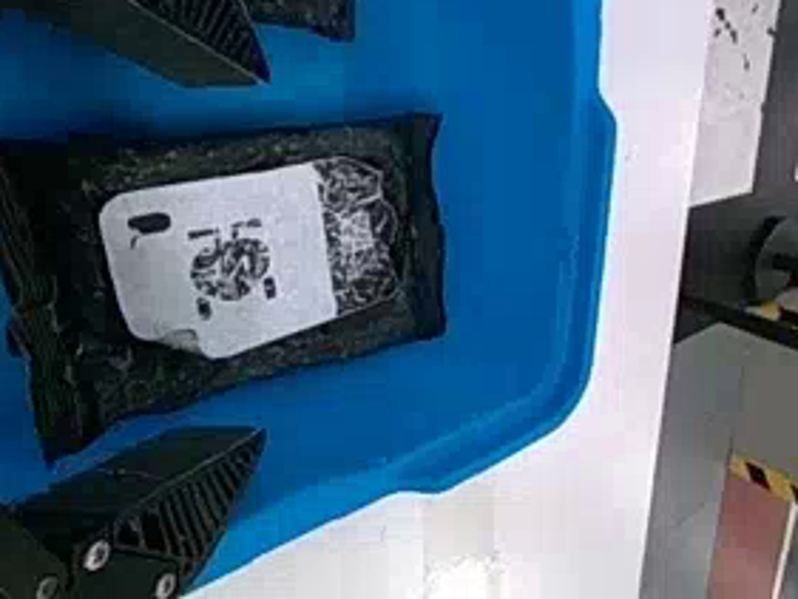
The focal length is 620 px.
Prompt: Find the true width of the white label at (214, 242).
Response: 63 mm

Prompt: Can you measure the white label at (214, 242) to the black packet at (109, 378)?
Response: 48 mm

